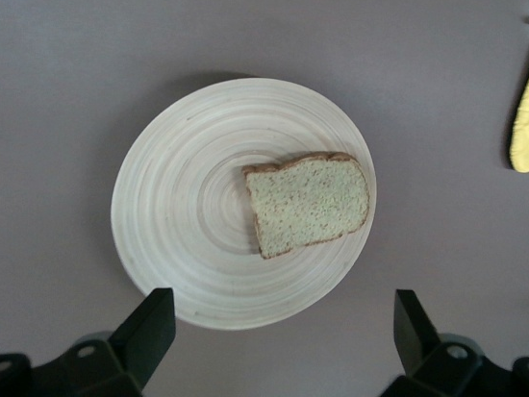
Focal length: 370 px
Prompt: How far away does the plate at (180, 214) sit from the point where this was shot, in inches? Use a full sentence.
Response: The plate at (180, 214) lies at roughly 16.5in from the camera.

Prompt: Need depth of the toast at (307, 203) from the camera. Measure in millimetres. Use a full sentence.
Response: The camera is separated from the toast at (307, 203) by 446mm.

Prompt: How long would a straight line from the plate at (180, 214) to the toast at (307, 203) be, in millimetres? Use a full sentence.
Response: The toast at (307, 203) lies at a distance from the plate at (180, 214) of about 146mm.

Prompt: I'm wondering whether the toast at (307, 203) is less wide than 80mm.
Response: no

